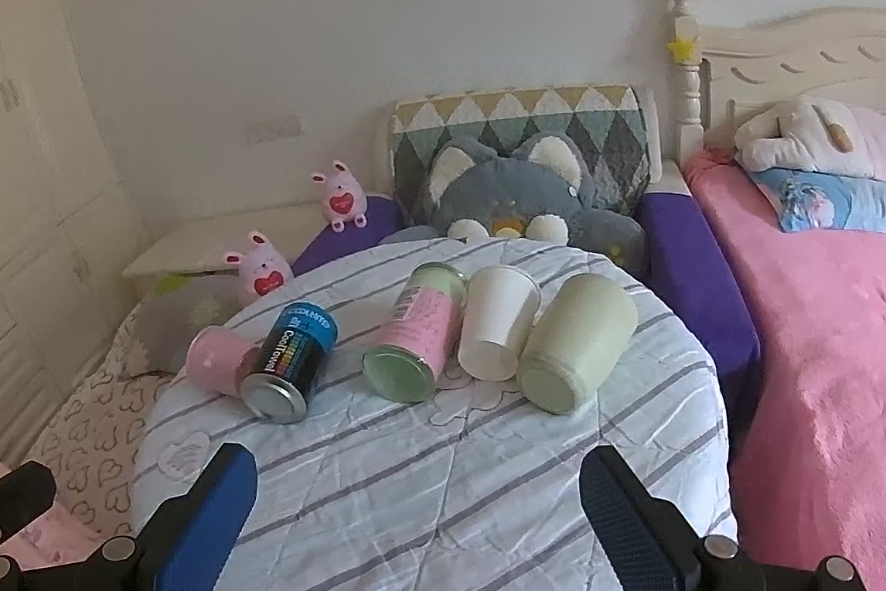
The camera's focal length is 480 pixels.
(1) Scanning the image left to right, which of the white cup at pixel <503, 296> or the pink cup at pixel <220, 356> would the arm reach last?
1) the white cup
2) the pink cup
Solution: 1)
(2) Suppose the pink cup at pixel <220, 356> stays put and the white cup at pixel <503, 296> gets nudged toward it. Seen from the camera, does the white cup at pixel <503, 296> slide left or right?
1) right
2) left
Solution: 2)
